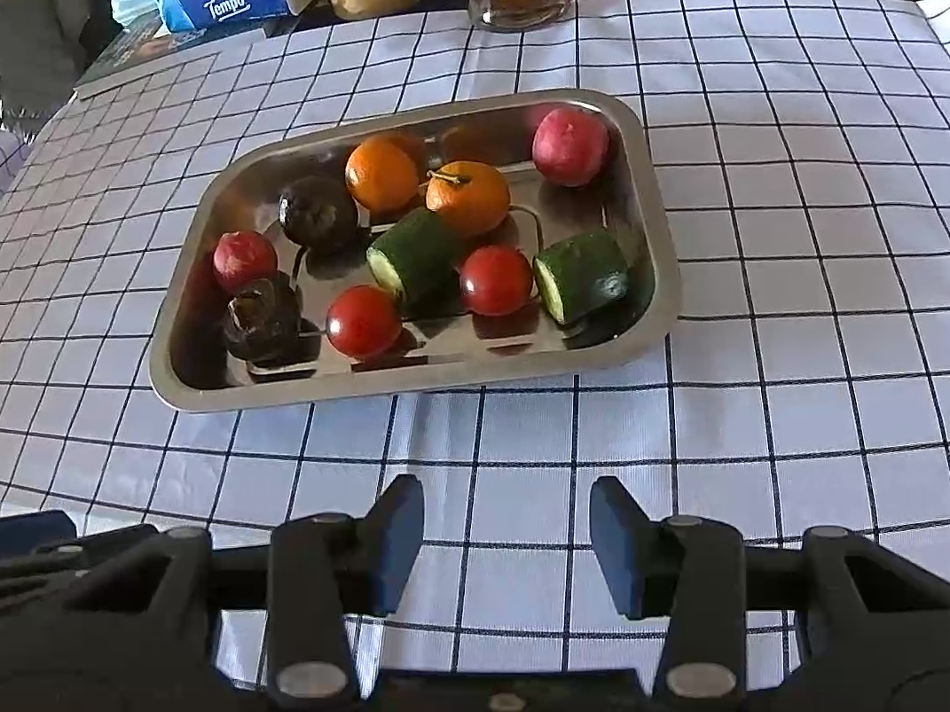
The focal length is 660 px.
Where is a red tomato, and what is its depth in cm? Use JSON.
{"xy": [496, 277], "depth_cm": 29.9}
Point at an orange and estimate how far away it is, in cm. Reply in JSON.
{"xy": [467, 193], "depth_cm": 32.9}
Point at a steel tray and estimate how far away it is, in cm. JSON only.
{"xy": [185, 353], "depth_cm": 30.8}
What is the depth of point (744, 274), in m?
0.310
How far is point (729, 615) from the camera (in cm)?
6.7
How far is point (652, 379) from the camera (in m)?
0.285
